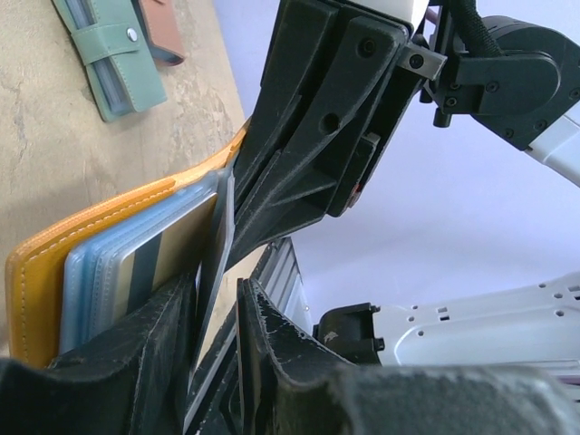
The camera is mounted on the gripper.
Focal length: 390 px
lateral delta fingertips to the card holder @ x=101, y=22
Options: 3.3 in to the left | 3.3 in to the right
3.3 in to the left
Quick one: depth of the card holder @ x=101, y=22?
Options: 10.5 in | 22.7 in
10.5 in
